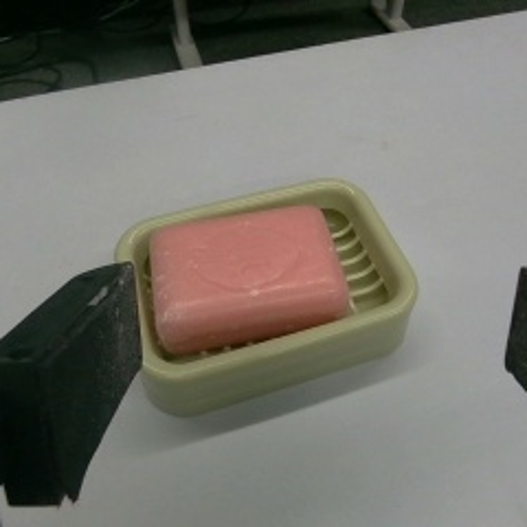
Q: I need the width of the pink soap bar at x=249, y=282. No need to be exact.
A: 7 cm.
